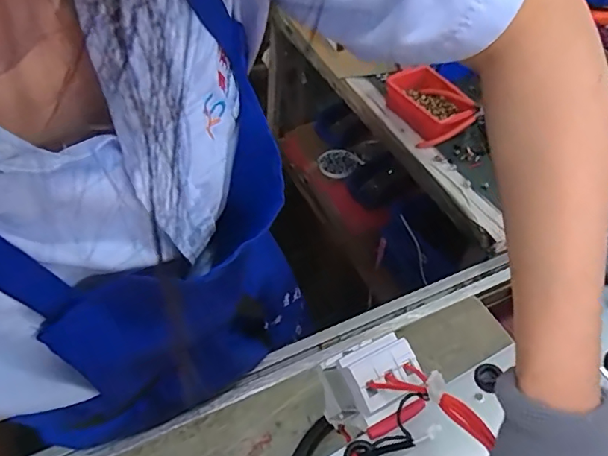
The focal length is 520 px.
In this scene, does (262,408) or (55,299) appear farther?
(262,408)

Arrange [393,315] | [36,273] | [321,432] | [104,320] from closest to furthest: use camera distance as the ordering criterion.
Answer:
1. [36,273]
2. [104,320]
3. [321,432]
4. [393,315]

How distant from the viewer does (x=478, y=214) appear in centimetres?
78.4

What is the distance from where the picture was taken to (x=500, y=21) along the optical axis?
10.88 inches

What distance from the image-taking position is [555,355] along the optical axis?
0.25 meters

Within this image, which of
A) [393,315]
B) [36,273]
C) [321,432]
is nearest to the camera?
[36,273]

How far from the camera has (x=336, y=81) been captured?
39.73 inches

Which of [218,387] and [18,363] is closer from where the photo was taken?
[18,363]

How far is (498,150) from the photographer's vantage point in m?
0.30

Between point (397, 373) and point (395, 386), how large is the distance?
2.1 cm

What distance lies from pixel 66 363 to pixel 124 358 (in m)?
0.05

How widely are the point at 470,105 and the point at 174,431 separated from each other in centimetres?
68.7

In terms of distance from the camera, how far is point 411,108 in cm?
91.2

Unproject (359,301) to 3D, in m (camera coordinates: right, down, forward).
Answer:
(0.126, 0.165, 1.169)

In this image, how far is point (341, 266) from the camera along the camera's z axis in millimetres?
1222

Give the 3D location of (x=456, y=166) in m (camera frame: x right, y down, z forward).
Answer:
(0.252, -0.101, 0.859)

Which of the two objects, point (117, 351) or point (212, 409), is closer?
point (117, 351)

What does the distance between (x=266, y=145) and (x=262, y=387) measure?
40.1 cm

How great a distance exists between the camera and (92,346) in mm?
284

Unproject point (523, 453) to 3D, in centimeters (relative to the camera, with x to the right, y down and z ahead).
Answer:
(10.6, 10.9, 25.0)

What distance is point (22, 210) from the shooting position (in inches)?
8.42

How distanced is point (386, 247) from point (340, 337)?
0.42 metres
